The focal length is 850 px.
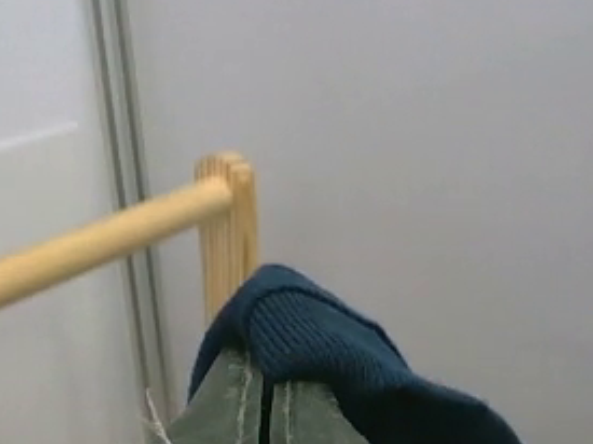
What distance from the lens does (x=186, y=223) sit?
579mm

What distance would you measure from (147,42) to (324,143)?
21.4cm

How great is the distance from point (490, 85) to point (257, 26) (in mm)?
221

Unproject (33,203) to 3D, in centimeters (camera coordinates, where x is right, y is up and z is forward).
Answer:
(-24.7, 1.7, 78.9)

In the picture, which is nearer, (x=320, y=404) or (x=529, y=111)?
(x=320, y=404)

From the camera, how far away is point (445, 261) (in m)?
0.749

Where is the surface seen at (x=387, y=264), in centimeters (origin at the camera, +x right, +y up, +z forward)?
(8.3, -3.9, 77.9)

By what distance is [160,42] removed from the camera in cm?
83.5

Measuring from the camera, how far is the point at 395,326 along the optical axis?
2.605ft

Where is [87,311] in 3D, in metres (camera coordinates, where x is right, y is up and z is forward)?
(-0.217, -0.093, 0.869)

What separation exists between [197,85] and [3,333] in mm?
299

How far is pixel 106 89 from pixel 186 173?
11.5cm

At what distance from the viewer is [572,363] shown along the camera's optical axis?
0.717 m

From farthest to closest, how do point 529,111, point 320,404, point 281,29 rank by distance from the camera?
1. point 281,29
2. point 529,111
3. point 320,404

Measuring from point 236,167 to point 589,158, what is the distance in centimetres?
27.6

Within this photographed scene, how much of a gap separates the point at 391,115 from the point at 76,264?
336 millimetres

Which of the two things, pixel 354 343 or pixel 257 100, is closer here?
pixel 354 343

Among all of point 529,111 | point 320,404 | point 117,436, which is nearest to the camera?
point 320,404

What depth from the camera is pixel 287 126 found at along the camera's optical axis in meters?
0.791

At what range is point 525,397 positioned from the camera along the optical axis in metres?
0.748

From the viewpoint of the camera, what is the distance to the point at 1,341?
772mm

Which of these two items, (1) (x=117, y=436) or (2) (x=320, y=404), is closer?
(2) (x=320, y=404)

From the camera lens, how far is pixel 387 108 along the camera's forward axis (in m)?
0.736
